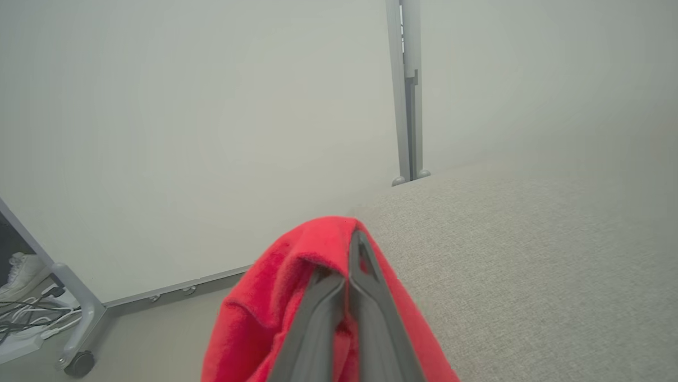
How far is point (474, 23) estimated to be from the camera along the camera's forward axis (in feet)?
2.235

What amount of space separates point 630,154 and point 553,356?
38.7 cm

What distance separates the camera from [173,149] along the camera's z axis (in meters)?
0.664

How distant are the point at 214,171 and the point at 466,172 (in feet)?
1.906

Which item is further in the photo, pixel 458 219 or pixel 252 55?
pixel 252 55

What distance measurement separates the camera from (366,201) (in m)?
0.490

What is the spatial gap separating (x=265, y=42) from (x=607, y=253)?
670mm

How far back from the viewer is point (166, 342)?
72.6 centimetres

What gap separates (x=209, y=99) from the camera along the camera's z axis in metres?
0.638

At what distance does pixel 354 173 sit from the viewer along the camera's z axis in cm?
78.3

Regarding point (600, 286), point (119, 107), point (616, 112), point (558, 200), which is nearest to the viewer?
point (600, 286)

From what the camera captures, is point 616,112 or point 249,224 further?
point 616,112

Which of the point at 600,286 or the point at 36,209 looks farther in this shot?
the point at 36,209

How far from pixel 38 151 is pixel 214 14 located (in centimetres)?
49.9

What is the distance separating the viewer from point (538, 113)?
813mm

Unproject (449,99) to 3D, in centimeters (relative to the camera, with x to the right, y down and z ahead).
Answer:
(29.4, -24.3, 75.1)

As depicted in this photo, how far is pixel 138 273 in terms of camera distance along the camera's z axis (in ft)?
2.558

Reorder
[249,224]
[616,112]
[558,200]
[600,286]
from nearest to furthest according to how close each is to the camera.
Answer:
[600,286] → [558,200] → [249,224] → [616,112]

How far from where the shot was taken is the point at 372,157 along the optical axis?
2.541 feet

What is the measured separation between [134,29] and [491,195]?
0.719 meters

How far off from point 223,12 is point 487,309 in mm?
684

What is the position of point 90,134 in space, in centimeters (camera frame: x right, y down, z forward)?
(-55.3, -12.5, 61.6)

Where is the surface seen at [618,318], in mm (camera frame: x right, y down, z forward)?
(218, 98, 194)
